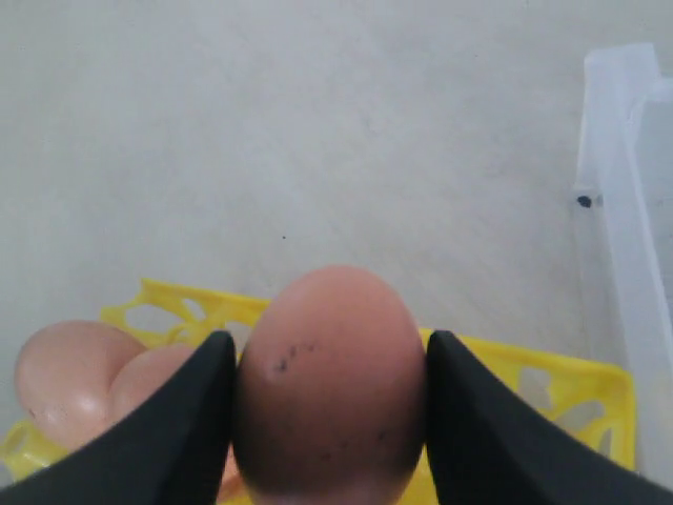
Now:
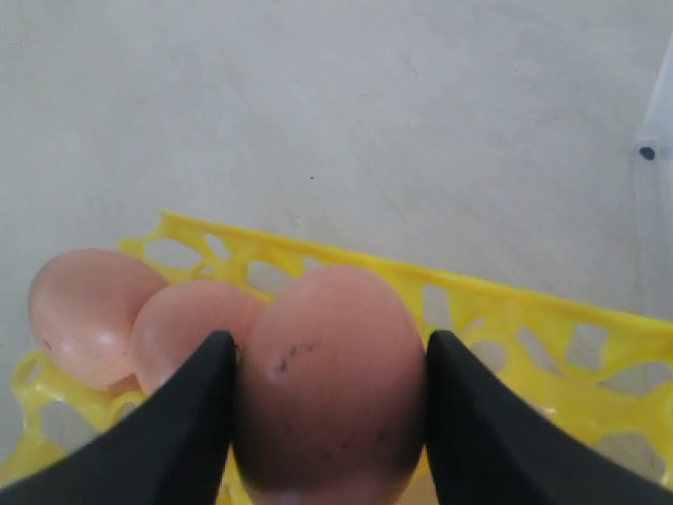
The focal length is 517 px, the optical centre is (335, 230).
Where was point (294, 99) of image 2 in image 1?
[266, 166]
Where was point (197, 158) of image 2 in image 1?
[176, 225]
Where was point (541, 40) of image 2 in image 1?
[485, 103]
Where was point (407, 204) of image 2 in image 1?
[372, 259]
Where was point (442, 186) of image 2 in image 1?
[403, 241]
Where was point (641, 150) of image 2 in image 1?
[579, 199]
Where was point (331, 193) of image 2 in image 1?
[302, 252]
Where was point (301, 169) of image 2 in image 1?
[273, 231]
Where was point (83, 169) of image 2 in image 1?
[69, 242]
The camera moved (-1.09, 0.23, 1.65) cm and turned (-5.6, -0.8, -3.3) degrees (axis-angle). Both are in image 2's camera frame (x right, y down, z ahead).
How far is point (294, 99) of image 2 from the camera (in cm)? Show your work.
Same point in image 1: (266, 166)
Lens distortion: small
Corrected for the turn = (266, 166) rotated by (5.6, 0.8, 3.3) degrees = (278, 110)
Parallax in x = 278 − 294 = -16 px
Pixels from centre = 278 − 335 = -57 px
Depth = (focal length × move right − pixels from centre × move ahead) ÷ parallax = (517 × (-1.09) − (-57) × 1.65) ÷ (-16) = (-563.53 − (-94.05)) ÷ (-16) = -469.48 ÷ (-16) = 29.3 cm
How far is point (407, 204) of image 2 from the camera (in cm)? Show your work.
Same point in image 1: (372, 259)
Lens distortion: small
Corrected for the turn = (372, 259) rotated by (5.6, 0.8, 3.3) degrees = (379, 211)
Parallax in x = 379 − 407 = -28 px
Pixels from centre = 379 − 335 = 44 px
Depth = (focal length × move right − pixels from centre × move ahead) ÷ parallax = (517 × (-1.09) − 44 × 1.65) ÷ (-28) = (-563.53 − 72.6) ÷ (-28) = -636.13 ÷ (-28) = 22.7 cm
